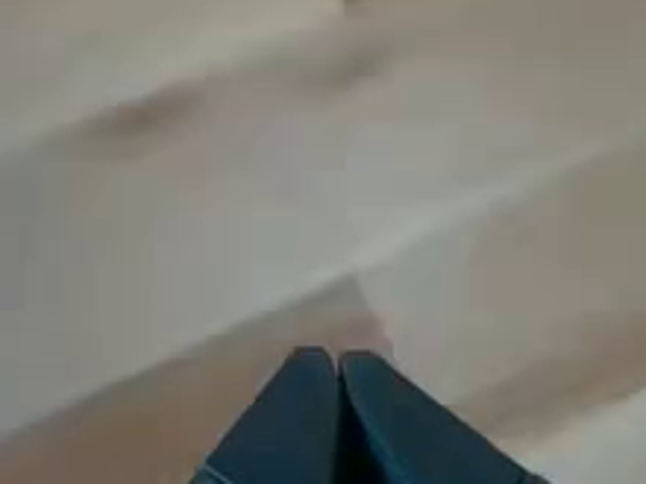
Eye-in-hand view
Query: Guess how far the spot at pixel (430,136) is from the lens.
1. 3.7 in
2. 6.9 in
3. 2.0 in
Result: 2
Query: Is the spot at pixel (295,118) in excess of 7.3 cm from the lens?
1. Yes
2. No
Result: 1
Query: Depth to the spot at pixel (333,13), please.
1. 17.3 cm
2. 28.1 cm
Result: 1
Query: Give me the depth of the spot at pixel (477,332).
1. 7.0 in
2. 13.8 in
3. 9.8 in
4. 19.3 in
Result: 1
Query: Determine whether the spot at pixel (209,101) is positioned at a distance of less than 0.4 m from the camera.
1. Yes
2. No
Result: 1
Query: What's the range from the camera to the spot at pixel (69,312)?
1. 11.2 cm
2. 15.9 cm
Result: 2
